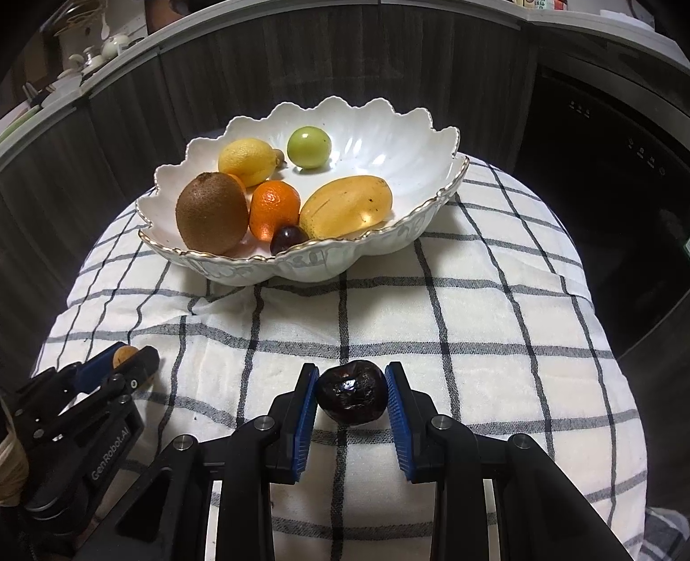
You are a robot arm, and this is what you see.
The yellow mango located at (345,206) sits 7.5 inches from the camera.
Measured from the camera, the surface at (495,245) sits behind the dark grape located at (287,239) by 1.1 inches.
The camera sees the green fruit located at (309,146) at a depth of 10.3 inches.
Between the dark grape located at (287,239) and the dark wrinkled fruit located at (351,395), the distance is 4.6 inches.
